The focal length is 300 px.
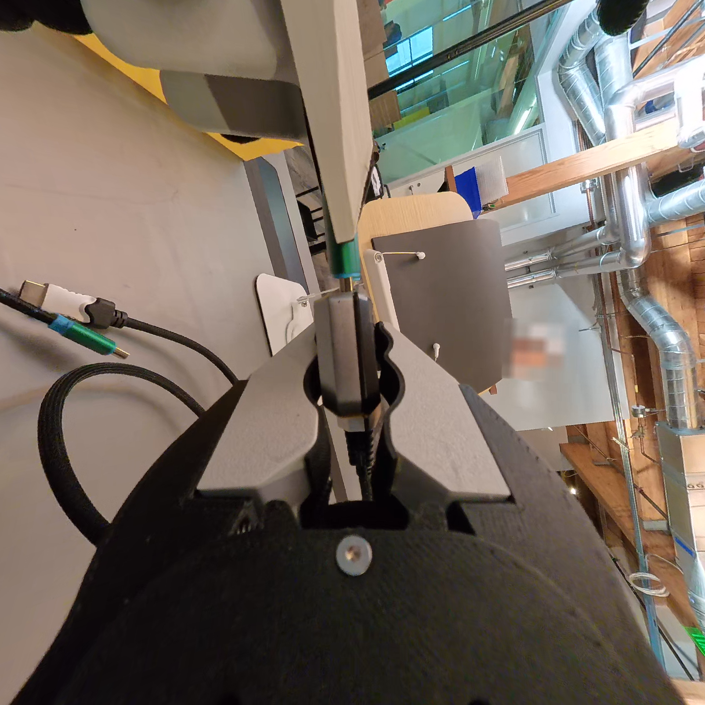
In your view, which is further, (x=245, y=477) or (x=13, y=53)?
(x=13, y=53)

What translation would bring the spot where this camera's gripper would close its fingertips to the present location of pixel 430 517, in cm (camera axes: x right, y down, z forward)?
(1.5, 4.7, -9.4)

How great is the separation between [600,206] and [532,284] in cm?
112.2

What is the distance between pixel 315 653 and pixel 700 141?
307.5cm

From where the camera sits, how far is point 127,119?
281 millimetres

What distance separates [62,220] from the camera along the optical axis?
21.3cm

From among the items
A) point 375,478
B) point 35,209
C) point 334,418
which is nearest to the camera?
point 375,478

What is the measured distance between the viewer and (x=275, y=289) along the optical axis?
466 mm

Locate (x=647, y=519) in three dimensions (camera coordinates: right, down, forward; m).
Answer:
(4.300, 2.427, 4.311)

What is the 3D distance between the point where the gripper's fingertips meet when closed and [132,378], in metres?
0.197

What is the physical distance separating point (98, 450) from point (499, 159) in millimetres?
1797

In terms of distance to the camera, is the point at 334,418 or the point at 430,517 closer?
the point at 430,517

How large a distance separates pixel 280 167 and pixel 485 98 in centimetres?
511.2

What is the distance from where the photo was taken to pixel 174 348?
0.277 m

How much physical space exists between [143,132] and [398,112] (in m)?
4.023

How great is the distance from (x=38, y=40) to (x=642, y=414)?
435.9 centimetres

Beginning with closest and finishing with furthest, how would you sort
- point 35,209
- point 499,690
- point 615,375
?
1. point 499,690
2. point 35,209
3. point 615,375

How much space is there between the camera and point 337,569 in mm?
48

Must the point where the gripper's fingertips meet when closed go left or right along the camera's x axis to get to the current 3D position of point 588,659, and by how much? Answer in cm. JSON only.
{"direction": "right", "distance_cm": 3.1}

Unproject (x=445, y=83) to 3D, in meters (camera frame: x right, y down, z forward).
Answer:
(1.327, -3.821, 4.202)

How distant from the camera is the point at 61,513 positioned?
0.179m

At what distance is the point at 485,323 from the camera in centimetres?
52.6

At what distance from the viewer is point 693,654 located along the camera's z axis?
437.1cm

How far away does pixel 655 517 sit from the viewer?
14.050ft

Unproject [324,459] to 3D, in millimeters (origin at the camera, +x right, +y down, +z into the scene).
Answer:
(-7, 28, 78)

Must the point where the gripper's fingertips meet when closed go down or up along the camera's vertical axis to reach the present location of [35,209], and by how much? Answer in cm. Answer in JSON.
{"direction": "up", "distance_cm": 8.1}

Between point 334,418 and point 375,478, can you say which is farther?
point 334,418
